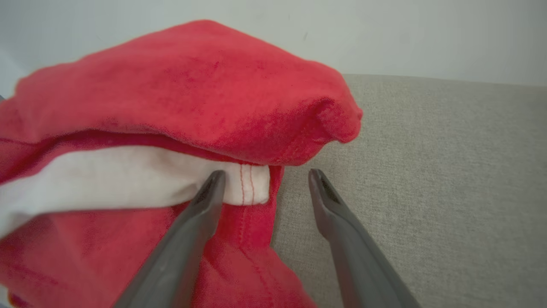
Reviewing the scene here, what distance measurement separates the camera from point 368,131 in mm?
186

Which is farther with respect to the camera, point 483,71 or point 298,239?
point 483,71

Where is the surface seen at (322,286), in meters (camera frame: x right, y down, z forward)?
(0.026, 0.063, 0.111)

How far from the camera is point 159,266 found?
6.1 cm

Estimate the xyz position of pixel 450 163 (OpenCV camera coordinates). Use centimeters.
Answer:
(13.3, -0.4, 15.3)

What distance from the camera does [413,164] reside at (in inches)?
6.11

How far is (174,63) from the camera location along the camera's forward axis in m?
0.080

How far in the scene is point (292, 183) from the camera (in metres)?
0.156

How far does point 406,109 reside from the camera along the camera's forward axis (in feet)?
0.669

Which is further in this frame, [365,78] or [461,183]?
[365,78]

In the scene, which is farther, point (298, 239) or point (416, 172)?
point (416, 172)

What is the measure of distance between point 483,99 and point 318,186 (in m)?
0.241

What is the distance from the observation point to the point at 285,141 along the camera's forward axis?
9.2 cm

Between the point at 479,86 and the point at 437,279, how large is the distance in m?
0.247

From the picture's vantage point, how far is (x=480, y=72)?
370mm

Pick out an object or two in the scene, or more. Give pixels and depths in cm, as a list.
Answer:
- garment [171,107]: 7.7 cm

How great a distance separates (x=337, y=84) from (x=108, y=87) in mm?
90

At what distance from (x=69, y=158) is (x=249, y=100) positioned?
75 mm
